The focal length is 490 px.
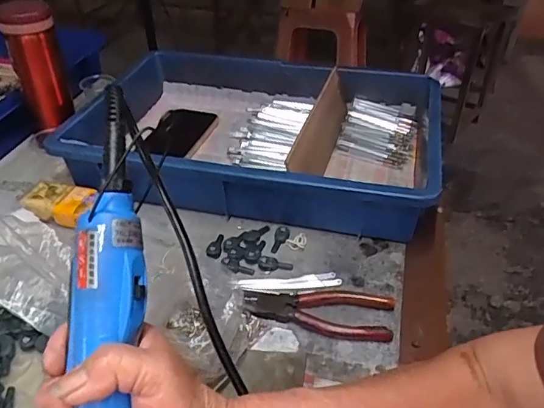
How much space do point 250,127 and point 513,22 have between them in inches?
44.21

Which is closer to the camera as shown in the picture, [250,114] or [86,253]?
[86,253]

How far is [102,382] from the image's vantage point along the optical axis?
233 millimetres

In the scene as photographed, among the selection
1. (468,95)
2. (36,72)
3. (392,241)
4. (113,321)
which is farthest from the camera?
(468,95)

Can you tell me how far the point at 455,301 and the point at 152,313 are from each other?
96.2 cm

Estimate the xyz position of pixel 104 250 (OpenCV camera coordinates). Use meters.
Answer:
(-0.088, 0.024, 0.255)

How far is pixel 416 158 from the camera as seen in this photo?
61.2 cm

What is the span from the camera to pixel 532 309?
3.837 ft

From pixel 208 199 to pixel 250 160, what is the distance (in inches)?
3.85

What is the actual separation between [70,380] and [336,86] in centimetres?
49.8

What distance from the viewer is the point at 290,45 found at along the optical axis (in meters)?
2.030

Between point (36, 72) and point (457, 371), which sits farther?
point (36, 72)

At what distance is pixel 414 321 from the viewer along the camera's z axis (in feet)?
4.309

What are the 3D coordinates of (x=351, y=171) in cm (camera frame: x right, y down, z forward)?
(9.8, -4.1, 60.5)

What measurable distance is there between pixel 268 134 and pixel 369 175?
0.454 ft

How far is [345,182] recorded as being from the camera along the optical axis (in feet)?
1.533

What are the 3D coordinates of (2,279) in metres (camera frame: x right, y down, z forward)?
(-0.223, 0.063, 0.404)

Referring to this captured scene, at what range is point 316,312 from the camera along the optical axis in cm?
44.7

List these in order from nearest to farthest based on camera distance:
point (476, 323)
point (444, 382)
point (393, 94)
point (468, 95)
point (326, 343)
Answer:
point (444, 382) → point (326, 343) → point (393, 94) → point (476, 323) → point (468, 95)

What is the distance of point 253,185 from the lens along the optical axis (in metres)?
0.492

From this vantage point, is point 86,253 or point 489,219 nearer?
point 86,253

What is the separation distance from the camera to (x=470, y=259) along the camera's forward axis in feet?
4.362

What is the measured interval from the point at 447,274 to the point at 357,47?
985mm
